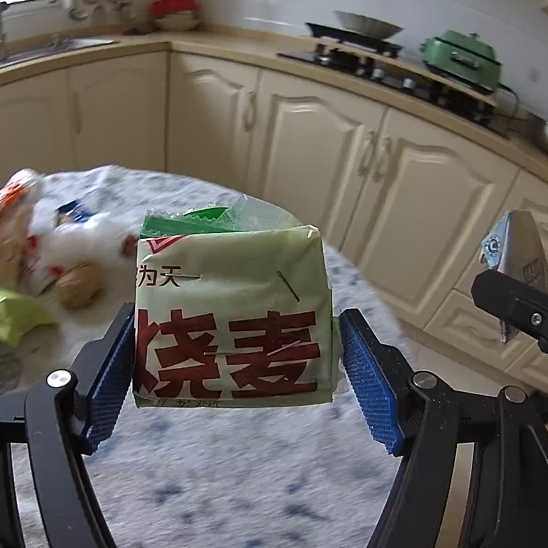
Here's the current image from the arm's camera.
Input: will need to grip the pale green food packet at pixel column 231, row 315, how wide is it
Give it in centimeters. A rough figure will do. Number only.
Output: 6
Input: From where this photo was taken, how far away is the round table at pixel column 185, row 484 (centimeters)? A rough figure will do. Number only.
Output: 18
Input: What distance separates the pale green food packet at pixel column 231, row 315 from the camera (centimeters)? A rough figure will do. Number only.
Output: 10
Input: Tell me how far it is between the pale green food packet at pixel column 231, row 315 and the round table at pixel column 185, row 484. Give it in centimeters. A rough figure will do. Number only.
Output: 17
